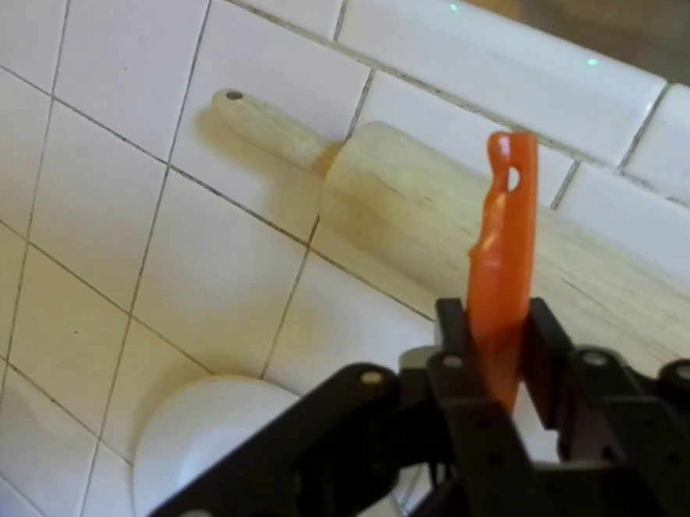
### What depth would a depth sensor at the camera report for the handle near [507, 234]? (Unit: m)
Judging by eye, the handle near [507, 234] is 0.151 m from the camera.

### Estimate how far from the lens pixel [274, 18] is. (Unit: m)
Pixel [274, 18] has a depth from the camera of 0.315 m.

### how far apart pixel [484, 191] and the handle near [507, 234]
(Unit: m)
The Euclidean distance from pixel [484, 191] to the handle near [507, 234] measures 0.080 m.

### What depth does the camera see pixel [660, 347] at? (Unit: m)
In camera coordinates, pixel [660, 347] has a depth of 0.192 m.

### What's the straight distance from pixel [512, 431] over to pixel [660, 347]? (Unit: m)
Straight-line distance, pixel [512, 431] to pixel [660, 347]: 0.129 m.

